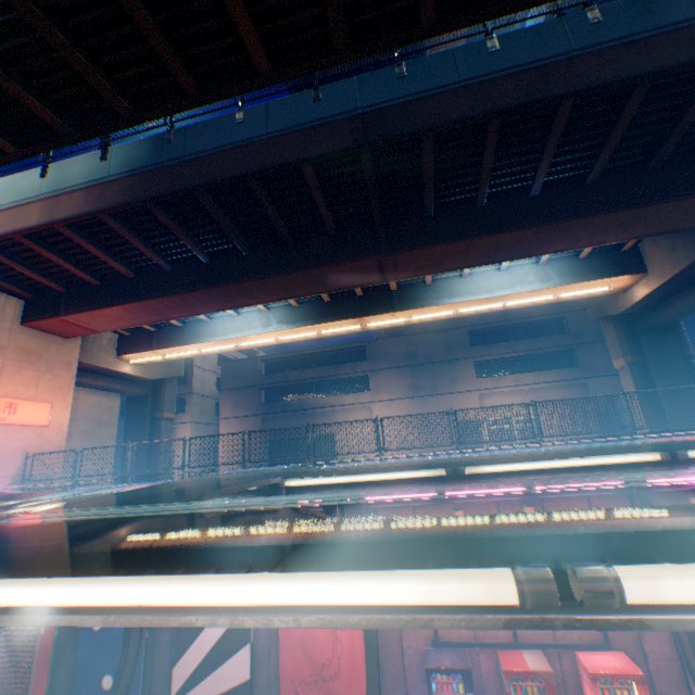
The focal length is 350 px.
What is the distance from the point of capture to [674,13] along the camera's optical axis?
8.57 meters

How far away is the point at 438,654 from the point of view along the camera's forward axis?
9125 millimetres

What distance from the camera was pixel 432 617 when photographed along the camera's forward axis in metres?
1.03

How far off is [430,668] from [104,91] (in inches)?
613

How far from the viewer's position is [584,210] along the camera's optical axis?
1129cm

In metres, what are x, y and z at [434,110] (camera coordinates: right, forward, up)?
(2.37, 9.41, 6.42)

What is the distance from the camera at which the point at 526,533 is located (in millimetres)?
1036

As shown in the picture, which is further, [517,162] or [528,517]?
[517,162]

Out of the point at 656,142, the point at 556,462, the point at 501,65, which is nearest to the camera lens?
the point at 556,462

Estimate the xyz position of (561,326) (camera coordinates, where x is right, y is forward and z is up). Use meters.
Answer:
(19.45, 31.52, 1.92)

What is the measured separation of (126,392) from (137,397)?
138 cm

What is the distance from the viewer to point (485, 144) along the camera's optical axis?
9883 mm

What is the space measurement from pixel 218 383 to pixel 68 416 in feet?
87.9

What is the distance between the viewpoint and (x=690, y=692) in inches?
324

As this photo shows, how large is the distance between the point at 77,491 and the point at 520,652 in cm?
1088

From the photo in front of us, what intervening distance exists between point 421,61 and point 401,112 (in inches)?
70.6

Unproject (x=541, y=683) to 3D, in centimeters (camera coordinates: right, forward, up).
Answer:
(475, 852, -824)

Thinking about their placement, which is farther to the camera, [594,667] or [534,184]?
[534,184]

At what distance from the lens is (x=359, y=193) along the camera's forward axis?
1159cm

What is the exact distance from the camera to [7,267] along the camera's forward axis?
1418 cm

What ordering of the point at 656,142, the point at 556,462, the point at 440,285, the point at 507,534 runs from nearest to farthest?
the point at 507,534, the point at 556,462, the point at 656,142, the point at 440,285

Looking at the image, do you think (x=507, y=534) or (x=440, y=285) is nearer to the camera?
(x=507, y=534)

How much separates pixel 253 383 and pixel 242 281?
78.2ft
